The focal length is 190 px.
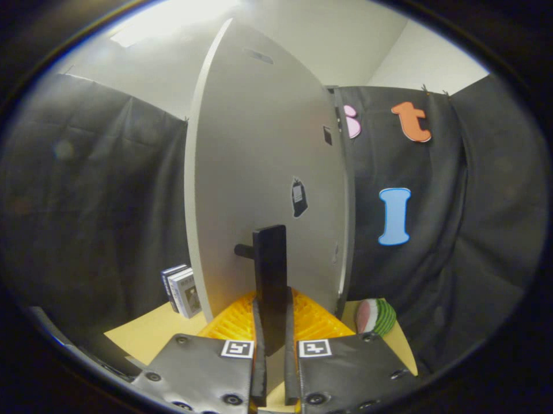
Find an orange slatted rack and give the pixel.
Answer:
[307,321]

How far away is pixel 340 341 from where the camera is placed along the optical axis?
5.9cm

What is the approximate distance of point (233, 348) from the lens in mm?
58

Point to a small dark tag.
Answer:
(298, 198)

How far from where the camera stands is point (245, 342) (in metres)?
0.064

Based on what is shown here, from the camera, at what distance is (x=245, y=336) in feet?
0.244

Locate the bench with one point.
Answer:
[148, 333]

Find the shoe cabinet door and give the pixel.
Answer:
(261,173)
